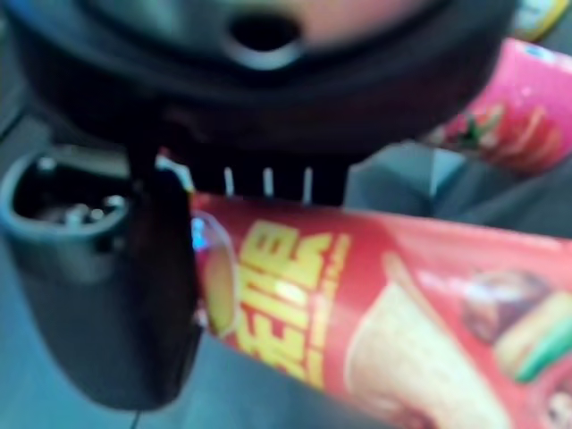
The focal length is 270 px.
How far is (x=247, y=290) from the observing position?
7.8 cm

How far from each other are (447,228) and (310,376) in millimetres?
54

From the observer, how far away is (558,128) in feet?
0.384

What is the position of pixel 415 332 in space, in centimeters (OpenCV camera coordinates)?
(2.9, 2.4, 6.0)

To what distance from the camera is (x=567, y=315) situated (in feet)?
0.171

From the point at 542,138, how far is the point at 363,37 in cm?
12.9

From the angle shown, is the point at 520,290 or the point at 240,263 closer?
the point at 520,290

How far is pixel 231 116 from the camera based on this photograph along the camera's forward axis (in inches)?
1.96

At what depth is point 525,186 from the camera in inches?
5.57

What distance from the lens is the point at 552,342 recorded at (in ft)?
0.169

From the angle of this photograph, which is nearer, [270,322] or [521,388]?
[521,388]

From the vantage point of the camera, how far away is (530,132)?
0.400 ft

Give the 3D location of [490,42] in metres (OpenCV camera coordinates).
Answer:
(0.035, -0.031, 0.046)

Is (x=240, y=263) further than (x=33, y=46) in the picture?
Yes

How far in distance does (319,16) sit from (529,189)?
155 millimetres

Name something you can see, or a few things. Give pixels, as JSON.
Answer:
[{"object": "red snack can", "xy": [357, 304]}, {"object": "pink can", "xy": [510, 126]}]

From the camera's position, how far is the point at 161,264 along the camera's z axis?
0.065 meters
